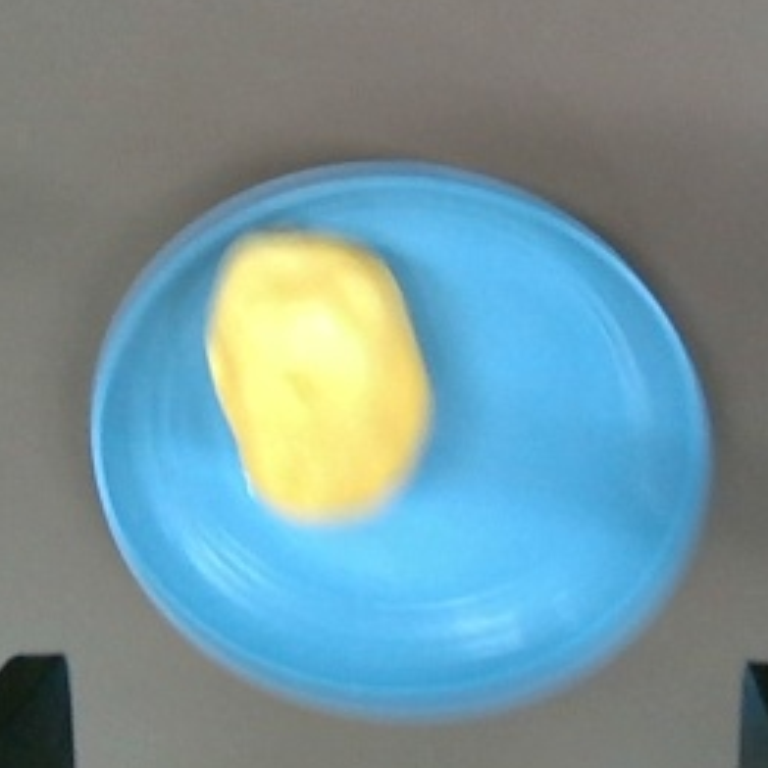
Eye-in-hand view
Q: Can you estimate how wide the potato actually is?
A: 5.9 cm.
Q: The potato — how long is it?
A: 8.5 cm.
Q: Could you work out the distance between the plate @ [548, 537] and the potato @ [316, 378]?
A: 11.8 cm.
